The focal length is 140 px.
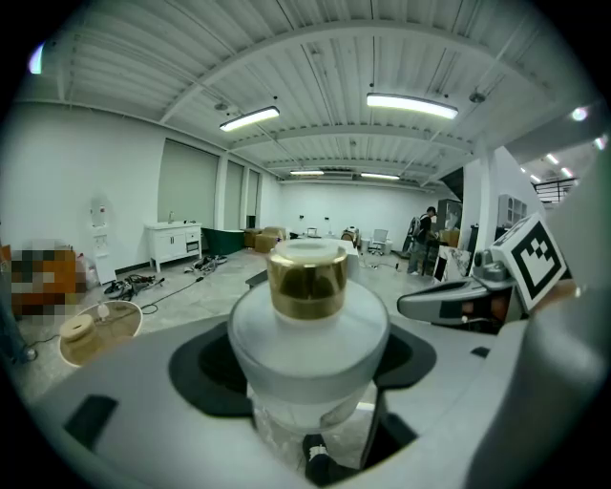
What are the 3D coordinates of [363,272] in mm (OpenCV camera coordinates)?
(1161, 626, 2854)

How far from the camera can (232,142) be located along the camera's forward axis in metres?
2.977

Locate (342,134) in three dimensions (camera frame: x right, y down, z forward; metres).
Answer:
(0.642, -2.006, 2.255)

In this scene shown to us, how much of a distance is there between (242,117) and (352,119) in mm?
1820

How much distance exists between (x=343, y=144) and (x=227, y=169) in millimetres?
3053

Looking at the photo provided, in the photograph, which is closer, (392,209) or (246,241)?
(246,241)

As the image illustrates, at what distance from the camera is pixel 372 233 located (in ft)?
15.924

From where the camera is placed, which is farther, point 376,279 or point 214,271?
point 376,279

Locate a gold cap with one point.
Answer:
(306, 278)

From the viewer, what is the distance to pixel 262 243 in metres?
3.495

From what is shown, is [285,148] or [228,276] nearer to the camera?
[228,276]

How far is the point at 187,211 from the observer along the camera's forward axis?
2552 millimetres

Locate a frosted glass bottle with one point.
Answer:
[307,339]

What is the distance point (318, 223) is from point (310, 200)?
36.22 inches

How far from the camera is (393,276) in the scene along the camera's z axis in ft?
8.734

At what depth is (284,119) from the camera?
2161 millimetres

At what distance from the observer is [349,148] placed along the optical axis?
10.157 ft

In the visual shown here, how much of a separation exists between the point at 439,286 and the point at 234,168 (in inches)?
183.71

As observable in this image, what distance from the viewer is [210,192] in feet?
10.028
